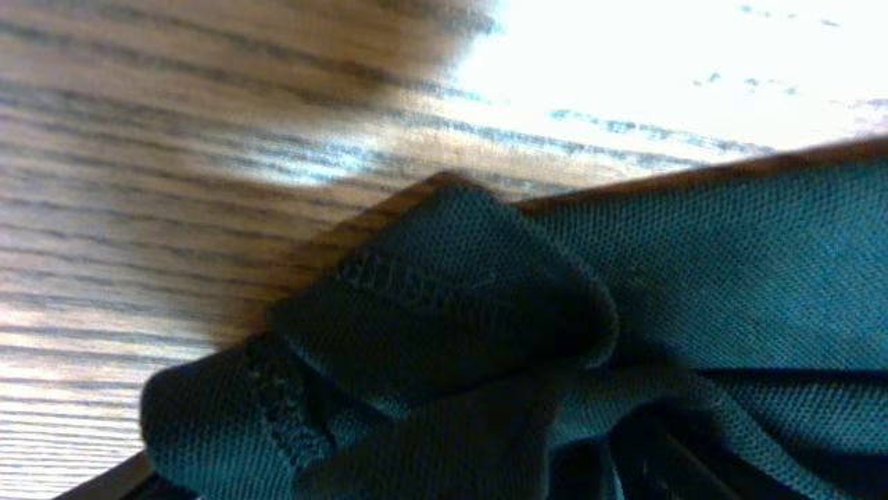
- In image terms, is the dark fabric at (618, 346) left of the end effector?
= no
